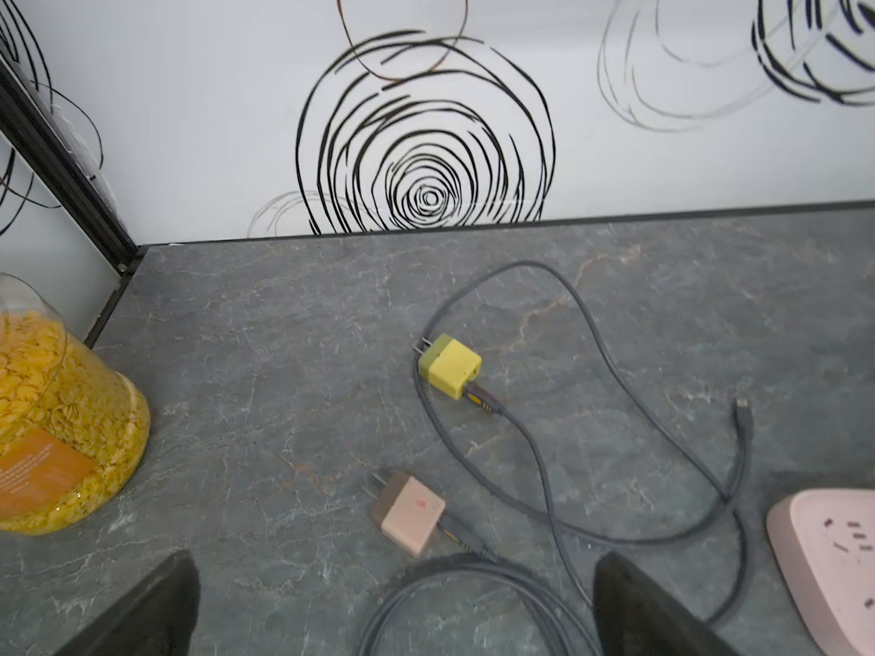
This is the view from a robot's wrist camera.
Which way along the left-right axis of the frame is the hand from the yellow charger @ (x=448, y=368)? left
Does the straight-line distance between the gripper's fingertips and the beige charger @ (x=408, y=519) exceed 150 mm? yes
With respect to the image's vertical axis, is the yellow charger @ (x=448, y=368) displaced down or up from the beige charger @ (x=408, y=519)? up
